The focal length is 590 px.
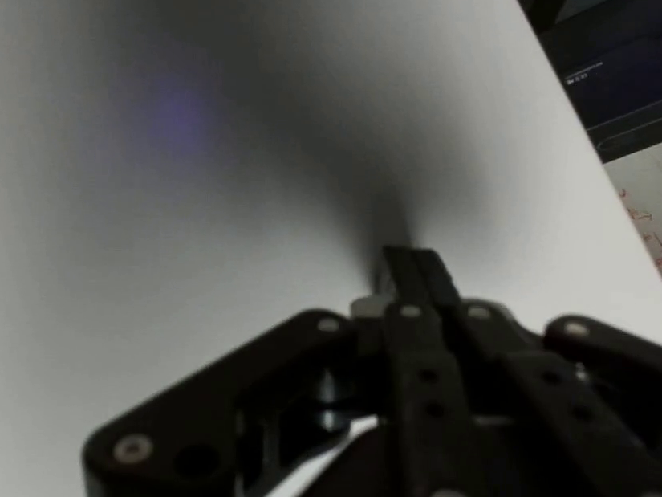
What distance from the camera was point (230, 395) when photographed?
101 mm

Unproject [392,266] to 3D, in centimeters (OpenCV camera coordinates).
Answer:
(1.6, 0.5, 15.8)

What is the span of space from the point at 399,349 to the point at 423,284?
42 mm

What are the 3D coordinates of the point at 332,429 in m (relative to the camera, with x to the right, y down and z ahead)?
(0.000, 0.039, 0.128)

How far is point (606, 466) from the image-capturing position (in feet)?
0.262

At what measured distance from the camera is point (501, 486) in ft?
0.283

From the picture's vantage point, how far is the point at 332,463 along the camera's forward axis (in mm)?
92

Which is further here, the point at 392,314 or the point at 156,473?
the point at 392,314

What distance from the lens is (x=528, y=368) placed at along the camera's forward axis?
10.5 cm

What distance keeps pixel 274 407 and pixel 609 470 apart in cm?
5.4

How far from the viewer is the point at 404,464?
8.0 centimetres

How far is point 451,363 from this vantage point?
10.7 cm

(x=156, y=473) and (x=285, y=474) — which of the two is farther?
(x=285, y=474)

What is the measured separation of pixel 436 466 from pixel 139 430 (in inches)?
1.84

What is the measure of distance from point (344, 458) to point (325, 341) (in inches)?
1.18

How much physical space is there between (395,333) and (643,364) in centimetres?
4.6

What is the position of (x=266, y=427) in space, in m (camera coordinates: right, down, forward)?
(-0.012, 0.033, 0.108)

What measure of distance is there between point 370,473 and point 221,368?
0.035 metres

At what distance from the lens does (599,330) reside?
4.87 inches

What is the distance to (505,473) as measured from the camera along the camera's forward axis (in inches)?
3.52
